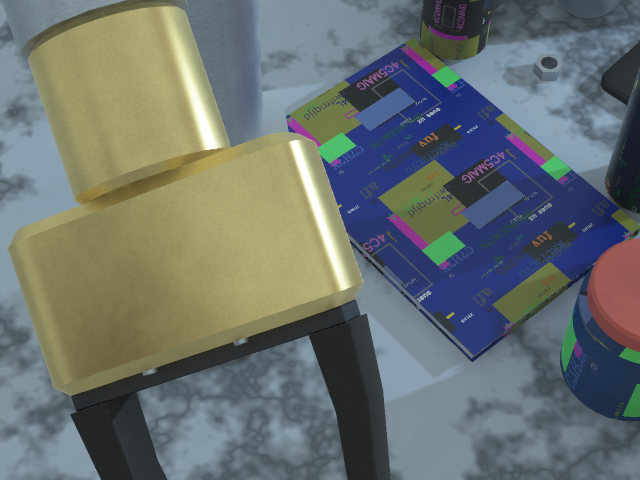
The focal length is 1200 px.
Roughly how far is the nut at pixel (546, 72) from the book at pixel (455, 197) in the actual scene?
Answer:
0.142 meters
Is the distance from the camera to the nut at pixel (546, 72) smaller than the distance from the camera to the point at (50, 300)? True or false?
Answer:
False
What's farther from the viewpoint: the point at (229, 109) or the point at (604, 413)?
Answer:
The point at (604, 413)
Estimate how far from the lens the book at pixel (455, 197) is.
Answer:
0.843 meters
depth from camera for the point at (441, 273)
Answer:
0.807 meters
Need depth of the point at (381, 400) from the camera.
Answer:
0.405 meters
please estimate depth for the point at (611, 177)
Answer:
0.841 meters
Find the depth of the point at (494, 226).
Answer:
0.829 meters
